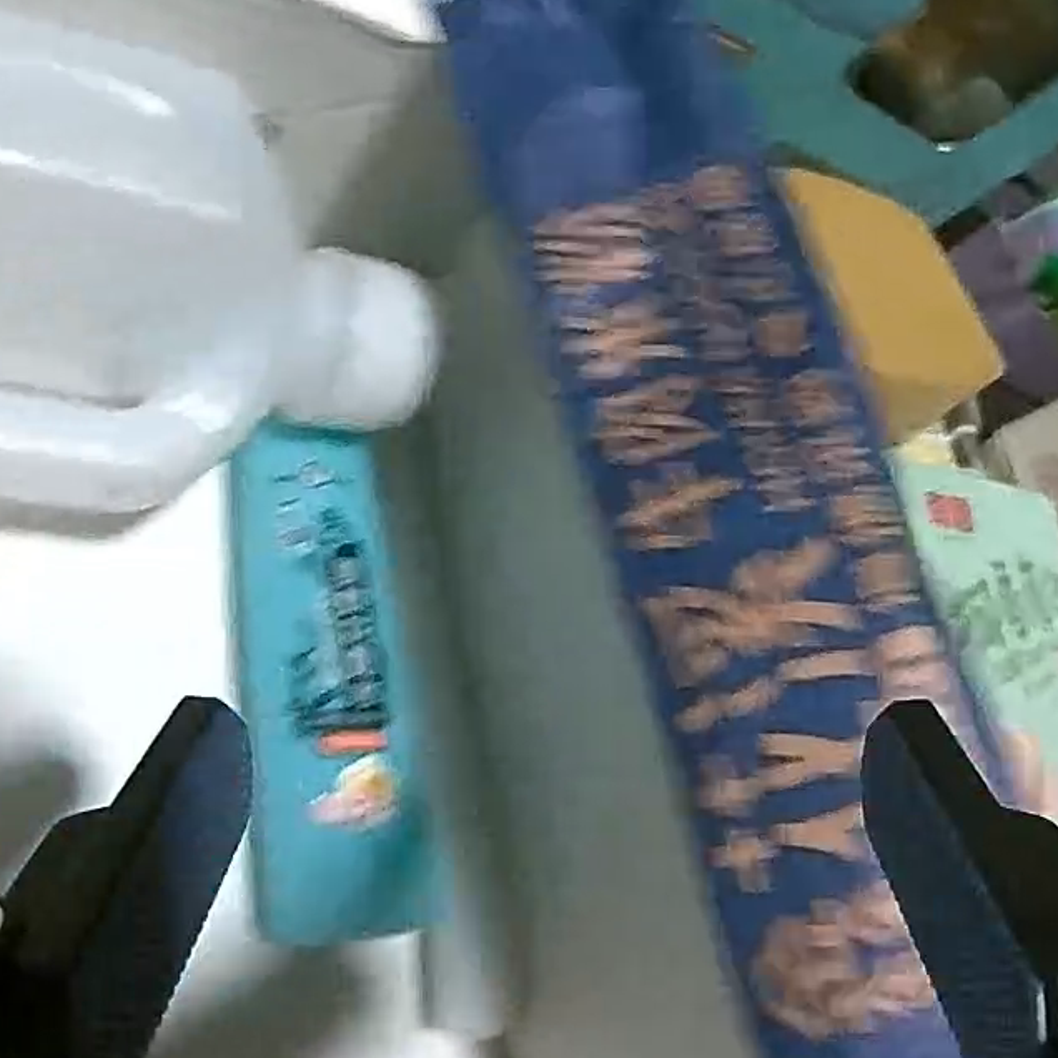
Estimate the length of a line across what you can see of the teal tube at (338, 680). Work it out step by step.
Real size ≈ 4.0 cm
Edge pixels: (238, 691), (418, 673)
Apparent size = √((418 − 238)² + (691 − 673)²) = 181 px
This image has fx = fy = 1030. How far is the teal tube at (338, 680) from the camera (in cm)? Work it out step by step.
Distance from the camera = focal length × real size / apparent size = 1030 × 4.0 / 181 = 22.8 cm
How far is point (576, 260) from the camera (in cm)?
19.0
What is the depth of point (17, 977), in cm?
6.7
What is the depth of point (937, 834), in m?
0.090
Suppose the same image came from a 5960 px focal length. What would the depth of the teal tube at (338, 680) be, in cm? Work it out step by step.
Distance from the camera = focal length × real size / apparent size = 5960 × 4.0 / 181 = 131.7 cm
